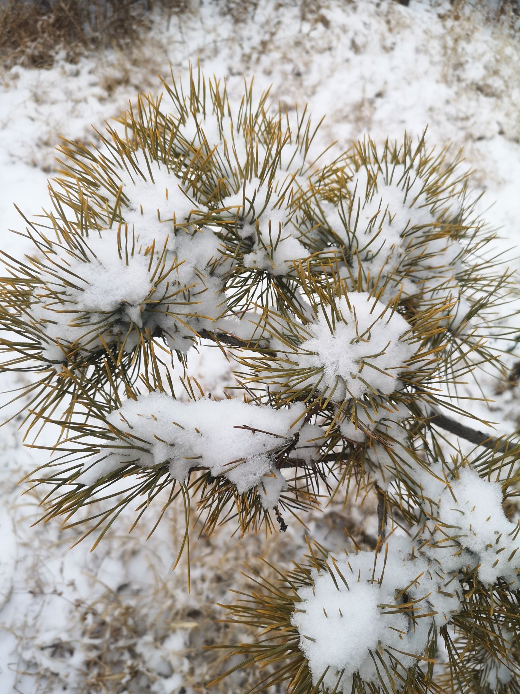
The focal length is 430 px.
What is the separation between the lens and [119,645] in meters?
1.28

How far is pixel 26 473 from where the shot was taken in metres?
1.45

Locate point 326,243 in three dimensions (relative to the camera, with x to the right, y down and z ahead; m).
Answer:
(0.10, -0.16, 0.66)

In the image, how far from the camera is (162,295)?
1.64 feet

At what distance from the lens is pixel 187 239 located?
21.0 inches

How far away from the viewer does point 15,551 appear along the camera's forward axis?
136 cm

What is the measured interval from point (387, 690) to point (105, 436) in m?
0.39

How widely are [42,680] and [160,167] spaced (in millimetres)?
1439

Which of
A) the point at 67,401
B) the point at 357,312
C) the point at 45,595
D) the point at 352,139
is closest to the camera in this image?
the point at 357,312

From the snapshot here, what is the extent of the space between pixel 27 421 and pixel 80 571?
0.57m

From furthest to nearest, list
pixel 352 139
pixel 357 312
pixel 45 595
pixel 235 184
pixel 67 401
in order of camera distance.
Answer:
pixel 352 139 → pixel 67 401 → pixel 45 595 → pixel 235 184 → pixel 357 312

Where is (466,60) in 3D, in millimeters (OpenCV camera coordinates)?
(1279, -1773, 2637)

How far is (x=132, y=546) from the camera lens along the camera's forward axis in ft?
4.66

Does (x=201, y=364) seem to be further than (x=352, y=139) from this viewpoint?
No

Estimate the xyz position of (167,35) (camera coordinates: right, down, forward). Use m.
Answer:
(-0.54, -1.80, 2.46)

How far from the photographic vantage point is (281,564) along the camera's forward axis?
1465 millimetres

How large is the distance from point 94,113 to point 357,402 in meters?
2.30

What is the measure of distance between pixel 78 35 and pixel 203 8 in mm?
771

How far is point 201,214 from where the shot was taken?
1.65ft

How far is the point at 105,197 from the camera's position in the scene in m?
0.53

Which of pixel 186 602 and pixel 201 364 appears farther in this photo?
pixel 201 364

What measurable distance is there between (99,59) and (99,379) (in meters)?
2.51
